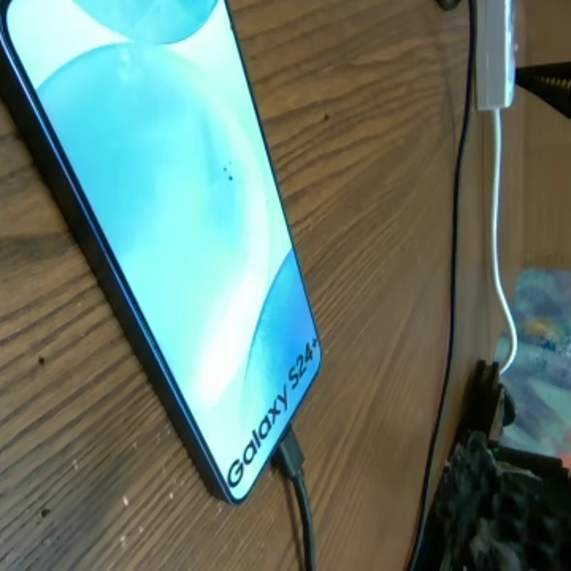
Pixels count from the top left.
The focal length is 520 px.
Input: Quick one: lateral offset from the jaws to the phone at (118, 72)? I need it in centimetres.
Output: 2.0 cm to the left
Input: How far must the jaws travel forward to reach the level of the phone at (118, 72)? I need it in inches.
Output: 2.0 in
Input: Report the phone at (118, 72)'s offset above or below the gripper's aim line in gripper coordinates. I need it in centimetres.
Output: 6.5 cm up
